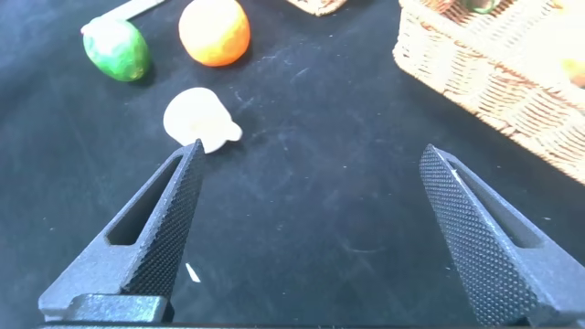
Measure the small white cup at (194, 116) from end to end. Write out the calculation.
Physical size ≈ 6.2 cm
Edges: (178, 95), (217, 148)
Size in pixels = √((217 − 178)² + (148 − 95)²) = 66 px
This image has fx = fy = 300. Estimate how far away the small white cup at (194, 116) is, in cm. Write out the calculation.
Distance = focal length × physical size ÷ size in pixels = 300 × 6.2 ÷ 66 = 28.2 cm
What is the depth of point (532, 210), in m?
0.213
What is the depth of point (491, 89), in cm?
21.8
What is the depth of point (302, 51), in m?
0.318
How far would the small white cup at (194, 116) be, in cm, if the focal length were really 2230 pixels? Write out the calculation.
Distance = focal length × physical size ÷ size in pixels = 2230 × 6.2 ÷ 66 = 209.5 cm
